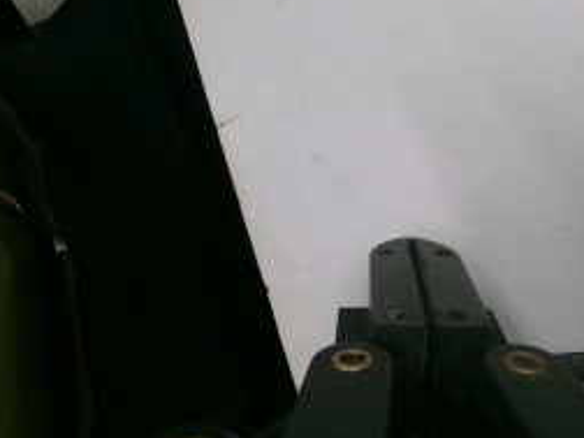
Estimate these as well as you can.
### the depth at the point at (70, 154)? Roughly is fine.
23 centimetres

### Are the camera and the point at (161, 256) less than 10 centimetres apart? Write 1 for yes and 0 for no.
0

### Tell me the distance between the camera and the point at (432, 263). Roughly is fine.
9 centimetres

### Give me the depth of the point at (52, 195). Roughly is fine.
22 centimetres

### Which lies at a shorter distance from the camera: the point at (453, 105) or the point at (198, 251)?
the point at (453, 105)

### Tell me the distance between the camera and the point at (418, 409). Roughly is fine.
7 centimetres

